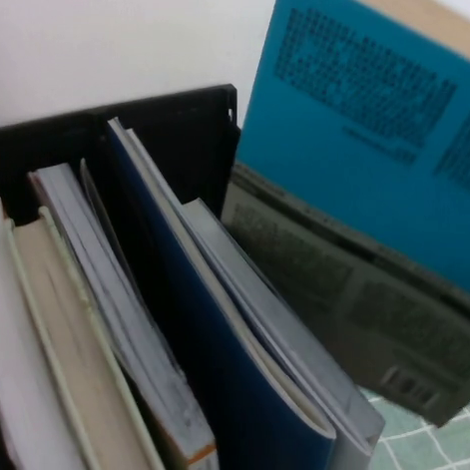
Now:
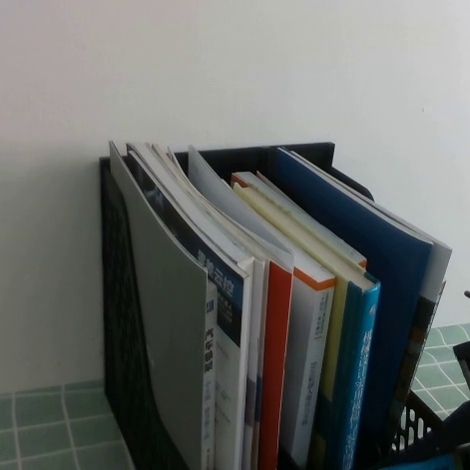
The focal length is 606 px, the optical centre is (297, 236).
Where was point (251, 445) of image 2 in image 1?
out of view
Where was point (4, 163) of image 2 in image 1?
out of view
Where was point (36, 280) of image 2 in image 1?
out of view
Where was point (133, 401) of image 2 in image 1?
out of view
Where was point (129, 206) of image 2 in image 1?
out of view
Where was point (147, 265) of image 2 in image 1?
out of view
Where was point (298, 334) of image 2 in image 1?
out of view
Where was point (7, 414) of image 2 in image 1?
out of view
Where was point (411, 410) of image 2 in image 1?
out of view
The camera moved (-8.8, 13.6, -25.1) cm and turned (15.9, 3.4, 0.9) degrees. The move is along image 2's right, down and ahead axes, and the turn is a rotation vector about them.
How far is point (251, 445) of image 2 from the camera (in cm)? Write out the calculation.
Match in image 1: out of view, so can't triangulate
Estimated depth ≈ 45.4 cm
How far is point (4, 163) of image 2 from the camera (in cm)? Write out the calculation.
Match in image 1: out of view, so can't triangulate
Estimated depth ≈ 52.8 cm
